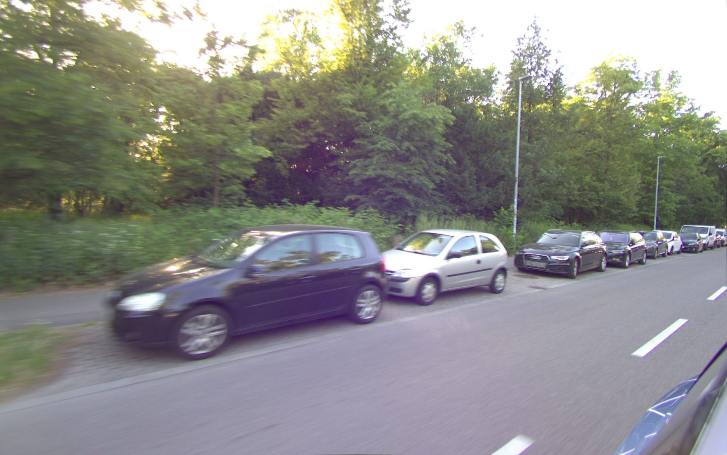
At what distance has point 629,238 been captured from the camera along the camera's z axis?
16.0 m

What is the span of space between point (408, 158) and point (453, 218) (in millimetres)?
3354

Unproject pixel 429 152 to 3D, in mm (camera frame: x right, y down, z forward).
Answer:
(3426, -3258, 18036)

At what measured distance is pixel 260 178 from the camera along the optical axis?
2096cm

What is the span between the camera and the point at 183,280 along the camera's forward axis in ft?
14.3

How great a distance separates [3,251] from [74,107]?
2805mm

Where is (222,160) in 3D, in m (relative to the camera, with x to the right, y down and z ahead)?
(-4.28, -1.88, 11.82)

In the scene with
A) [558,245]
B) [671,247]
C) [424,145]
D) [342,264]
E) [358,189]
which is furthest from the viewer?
[671,247]

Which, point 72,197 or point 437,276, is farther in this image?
point 72,197

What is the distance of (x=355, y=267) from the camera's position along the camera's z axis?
583cm

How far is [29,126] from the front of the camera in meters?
6.05

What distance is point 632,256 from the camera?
15.5 m

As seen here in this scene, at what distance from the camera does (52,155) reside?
7.30m

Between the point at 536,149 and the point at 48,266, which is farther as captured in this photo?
the point at 536,149

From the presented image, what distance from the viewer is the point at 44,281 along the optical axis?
714 centimetres

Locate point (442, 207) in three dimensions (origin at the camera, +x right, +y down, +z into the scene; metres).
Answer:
(3.71, -0.68, 16.73)

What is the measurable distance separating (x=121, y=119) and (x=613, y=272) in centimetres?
1552

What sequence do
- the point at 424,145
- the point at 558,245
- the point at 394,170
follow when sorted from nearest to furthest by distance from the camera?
1. the point at 558,245
2. the point at 394,170
3. the point at 424,145

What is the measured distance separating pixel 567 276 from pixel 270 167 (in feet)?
50.2

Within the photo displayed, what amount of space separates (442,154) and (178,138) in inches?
419

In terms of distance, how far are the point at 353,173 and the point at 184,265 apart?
44.0ft

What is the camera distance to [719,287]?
32.8 feet

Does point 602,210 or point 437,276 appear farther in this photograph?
point 602,210
